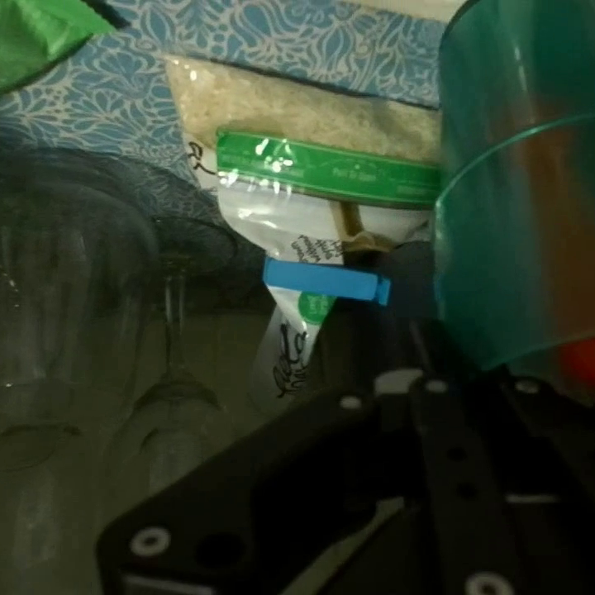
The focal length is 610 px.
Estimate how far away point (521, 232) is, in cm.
14.2
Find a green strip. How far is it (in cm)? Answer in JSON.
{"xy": [349, 176], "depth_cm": 24.6}
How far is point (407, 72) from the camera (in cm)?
24.5
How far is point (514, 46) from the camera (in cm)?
17.4
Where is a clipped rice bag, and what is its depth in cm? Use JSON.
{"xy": [313, 158], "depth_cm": 24.3}
